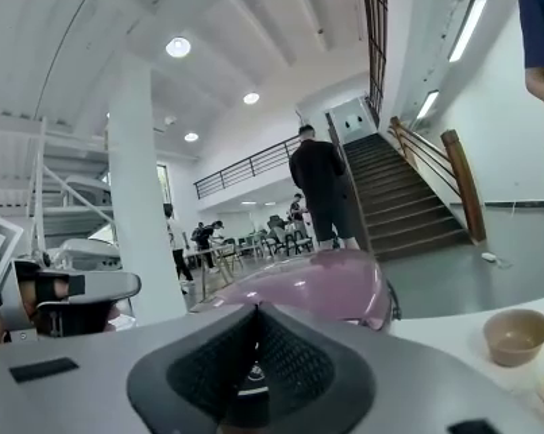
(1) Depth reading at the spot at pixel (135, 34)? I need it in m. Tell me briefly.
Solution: Seen from the camera, the spot at pixel (135, 34) lies at a depth of 1.04 m.
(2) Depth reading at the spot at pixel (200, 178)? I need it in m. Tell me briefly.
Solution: Seen from the camera, the spot at pixel (200, 178) lies at a depth of 7.90 m.
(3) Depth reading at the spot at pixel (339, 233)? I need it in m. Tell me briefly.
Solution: Seen from the camera, the spot at pixel (339, 233) lies at a depth of 1.89 m.
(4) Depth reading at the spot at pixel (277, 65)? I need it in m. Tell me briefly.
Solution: Seen from the camera, the spot at pixel (277, 65) lies at a depth of 5.80 m.
